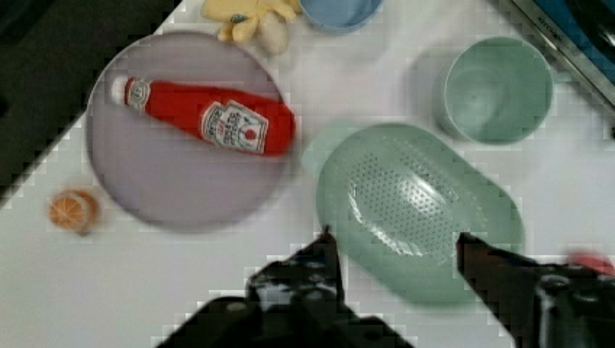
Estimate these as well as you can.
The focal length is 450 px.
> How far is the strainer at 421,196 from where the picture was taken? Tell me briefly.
Around 553 mm.
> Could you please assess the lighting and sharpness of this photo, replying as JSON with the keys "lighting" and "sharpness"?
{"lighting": "bright", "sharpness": "somewhat soft, with visible compression artefacts"}
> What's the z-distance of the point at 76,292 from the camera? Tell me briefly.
Roughly 584 mm.
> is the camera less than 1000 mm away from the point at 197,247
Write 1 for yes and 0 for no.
1
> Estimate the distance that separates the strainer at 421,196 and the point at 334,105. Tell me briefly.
My estimate is 163 mm.
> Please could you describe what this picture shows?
The picture looks down on a white surface with a red ketchup bottle on a greyish-purple plate, a pale green strainer, a green cup, a partly visible blue container and a few small items, with dark gripper parts at the bottom edge.
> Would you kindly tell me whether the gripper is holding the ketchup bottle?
No, the ketchup bottle is lying on a plate, away from the gripper.
